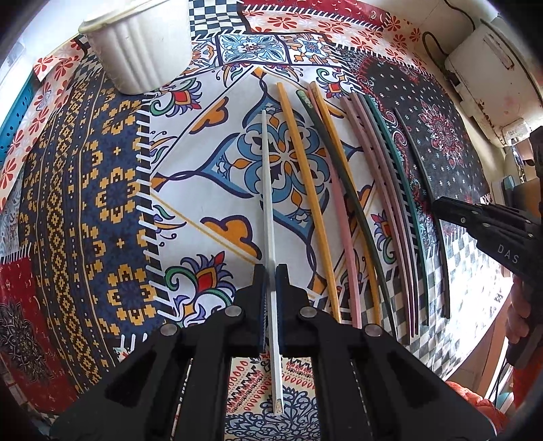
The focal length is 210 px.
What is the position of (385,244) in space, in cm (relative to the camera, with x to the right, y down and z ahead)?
(9.1, 2.1, 14.9)

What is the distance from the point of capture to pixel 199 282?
122 millimetres

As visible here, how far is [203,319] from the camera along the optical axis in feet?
0.387

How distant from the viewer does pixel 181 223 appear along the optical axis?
4.97 inches

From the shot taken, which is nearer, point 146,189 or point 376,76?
point 146,189

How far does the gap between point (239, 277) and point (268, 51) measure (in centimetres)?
21.2

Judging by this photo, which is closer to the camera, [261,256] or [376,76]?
[261,256]

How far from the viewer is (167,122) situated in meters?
0.136

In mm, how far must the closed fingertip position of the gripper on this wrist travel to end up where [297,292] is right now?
40

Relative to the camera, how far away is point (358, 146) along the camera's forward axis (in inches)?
6.31

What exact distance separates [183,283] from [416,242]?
0.628 ft

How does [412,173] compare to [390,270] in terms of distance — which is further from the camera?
[412,173]

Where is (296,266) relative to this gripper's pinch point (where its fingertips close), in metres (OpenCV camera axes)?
(0.017, -0.003, 0.004)

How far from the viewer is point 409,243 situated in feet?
0.490

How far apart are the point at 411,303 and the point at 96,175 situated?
0.282 meters

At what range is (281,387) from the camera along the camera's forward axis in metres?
0.113

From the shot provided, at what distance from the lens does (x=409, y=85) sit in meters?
0.201

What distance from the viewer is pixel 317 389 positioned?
0.046 m

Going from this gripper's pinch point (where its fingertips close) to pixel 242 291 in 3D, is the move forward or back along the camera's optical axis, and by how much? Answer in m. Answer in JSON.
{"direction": "back", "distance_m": 0.038}

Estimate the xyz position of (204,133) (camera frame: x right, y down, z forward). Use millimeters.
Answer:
(-49, -62, 138)

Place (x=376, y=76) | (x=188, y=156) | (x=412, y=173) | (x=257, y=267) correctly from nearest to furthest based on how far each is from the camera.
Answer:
(x=257, y=267) < (x=188, y=156) < (x=412, y=173) < (x=376, y=76)

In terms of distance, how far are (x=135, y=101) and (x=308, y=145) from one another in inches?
6.25

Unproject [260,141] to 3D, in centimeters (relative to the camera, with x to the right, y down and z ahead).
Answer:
(-0.8, -5.6, 14.5)

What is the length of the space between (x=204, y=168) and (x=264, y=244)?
65mm

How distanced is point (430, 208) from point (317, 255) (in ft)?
0.443

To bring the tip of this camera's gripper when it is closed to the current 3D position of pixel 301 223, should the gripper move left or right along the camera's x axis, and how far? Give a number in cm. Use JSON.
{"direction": "right", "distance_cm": 2.0}

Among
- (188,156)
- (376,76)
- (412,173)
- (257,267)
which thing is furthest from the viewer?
(376,76)
